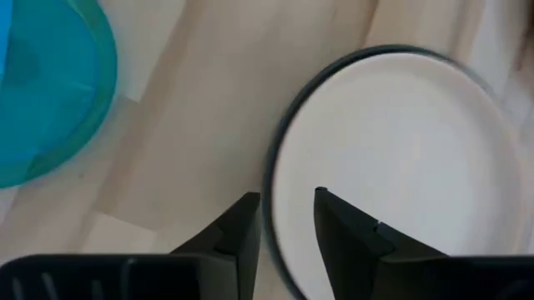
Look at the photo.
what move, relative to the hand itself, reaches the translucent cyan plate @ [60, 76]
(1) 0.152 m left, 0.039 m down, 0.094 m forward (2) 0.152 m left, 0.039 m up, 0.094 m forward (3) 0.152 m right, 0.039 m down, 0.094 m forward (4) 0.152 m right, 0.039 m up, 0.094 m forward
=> 2
